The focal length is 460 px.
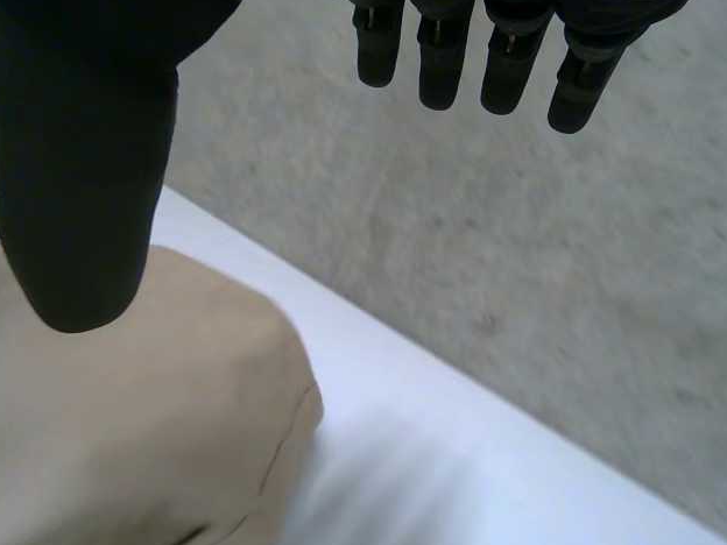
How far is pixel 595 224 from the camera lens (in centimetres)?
49.0

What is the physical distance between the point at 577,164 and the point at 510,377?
0.25m

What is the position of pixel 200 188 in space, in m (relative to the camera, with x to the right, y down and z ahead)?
(-0.268, -0.139, 0.750)

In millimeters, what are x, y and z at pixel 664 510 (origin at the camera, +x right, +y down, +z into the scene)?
(304, 240, 466)

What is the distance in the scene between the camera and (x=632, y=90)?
1.513 ft

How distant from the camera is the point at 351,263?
0.63 metres

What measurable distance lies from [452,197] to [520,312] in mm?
158

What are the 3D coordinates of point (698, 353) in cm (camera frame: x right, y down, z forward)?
(33.3, 8.1, 45.9)

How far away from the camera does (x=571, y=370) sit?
20.37 inches

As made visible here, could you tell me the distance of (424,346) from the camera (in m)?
0.59

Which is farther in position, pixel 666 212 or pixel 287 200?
pixel 287 200

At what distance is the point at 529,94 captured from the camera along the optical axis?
50.6 cm

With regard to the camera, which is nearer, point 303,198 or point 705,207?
point 705,207

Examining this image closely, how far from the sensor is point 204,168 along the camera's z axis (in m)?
0.74

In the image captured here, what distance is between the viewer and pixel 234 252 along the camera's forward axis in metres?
0.63

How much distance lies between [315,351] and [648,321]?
34.6 centimetres

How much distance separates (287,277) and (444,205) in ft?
0.74

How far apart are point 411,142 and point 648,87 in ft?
0.83

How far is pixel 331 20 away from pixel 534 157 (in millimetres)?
326

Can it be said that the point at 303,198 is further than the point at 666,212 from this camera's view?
Yes

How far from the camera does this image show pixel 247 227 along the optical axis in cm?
71.1
